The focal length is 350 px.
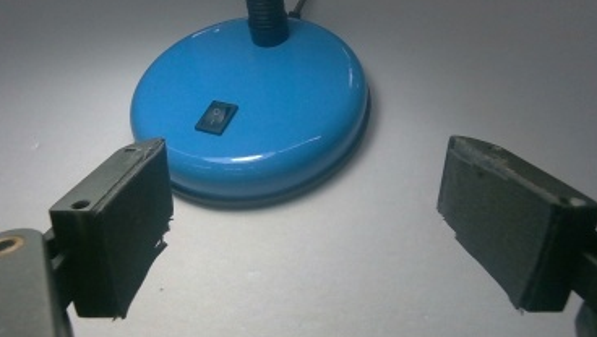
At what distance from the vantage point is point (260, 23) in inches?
8.10

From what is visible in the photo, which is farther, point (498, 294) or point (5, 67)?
point (5, 67)

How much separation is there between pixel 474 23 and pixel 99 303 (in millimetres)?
287

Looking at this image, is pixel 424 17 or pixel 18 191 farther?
pixel 424 17

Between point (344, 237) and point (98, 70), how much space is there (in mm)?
222

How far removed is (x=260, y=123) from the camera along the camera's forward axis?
180 millimetres

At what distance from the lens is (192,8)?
30.1 centimetres

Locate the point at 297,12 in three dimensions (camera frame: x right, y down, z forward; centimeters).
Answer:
(-0.1, -12.1, 26.8)

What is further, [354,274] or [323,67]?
[323,67]

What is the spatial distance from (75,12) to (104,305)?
0.344 metres

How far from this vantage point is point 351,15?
27.6 cm

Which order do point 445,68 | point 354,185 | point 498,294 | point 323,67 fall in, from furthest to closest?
point 445,68
point 323,67
point 354,185
point 498,294

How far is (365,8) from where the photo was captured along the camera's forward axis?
281mm

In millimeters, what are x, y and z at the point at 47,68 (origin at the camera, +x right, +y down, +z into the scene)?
(-195, -78, 261)

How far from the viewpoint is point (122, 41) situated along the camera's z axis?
27.7 cm

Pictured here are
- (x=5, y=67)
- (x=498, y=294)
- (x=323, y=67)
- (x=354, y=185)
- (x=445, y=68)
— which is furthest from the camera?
(x=5, y=67)

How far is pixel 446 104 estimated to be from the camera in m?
0.213

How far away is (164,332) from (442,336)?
111 mm

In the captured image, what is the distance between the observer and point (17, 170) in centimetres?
20.1

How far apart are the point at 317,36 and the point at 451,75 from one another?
0.293 feet

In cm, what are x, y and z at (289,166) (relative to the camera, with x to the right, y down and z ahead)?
(-0.4, -0.1, 17.0)

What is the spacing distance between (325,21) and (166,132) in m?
0.161

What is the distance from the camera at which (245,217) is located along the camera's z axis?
175mm
